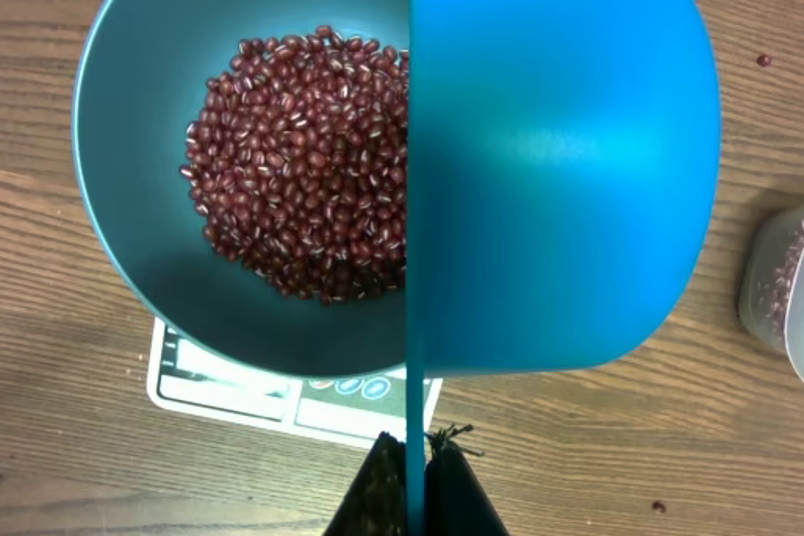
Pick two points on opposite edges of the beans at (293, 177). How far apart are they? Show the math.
Actual size ≈ 11.4 cm
Edges: (292, 295), (296, 36)
Size in pixels = sqrt((296 - 292)^2 + (295 - 36)^2) = 259 px
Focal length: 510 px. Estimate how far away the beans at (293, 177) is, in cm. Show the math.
Distance from the camera = focal length * actual size / size in pixels = 510 * 11.4 / 259 = 22.4 cm
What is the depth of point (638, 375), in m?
0.309
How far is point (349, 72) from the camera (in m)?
0.219
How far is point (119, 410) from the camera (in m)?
0.280
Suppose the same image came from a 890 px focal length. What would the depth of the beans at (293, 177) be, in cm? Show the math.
Distance from the camera = focal length * actual size / size in pixels = 890 * 11.4 / 259 = 39.2 cm
